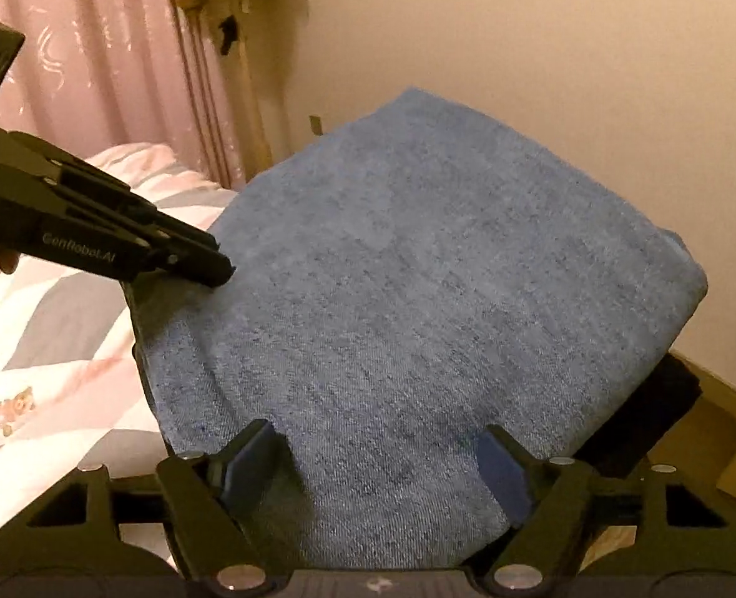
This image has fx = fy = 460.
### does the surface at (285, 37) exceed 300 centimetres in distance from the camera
No.

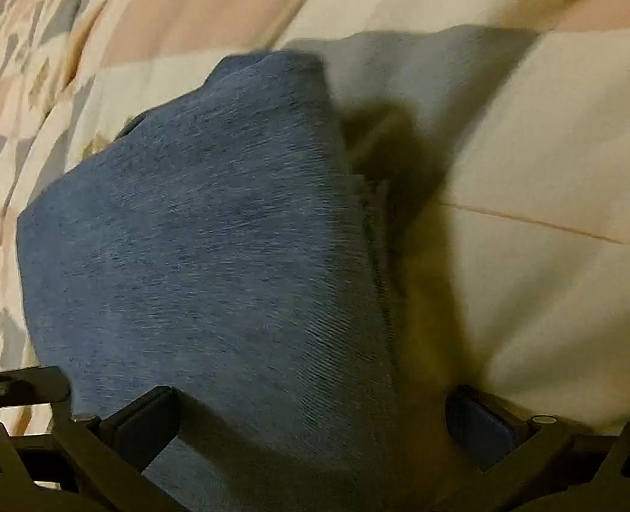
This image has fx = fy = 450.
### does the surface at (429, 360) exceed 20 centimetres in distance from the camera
No.

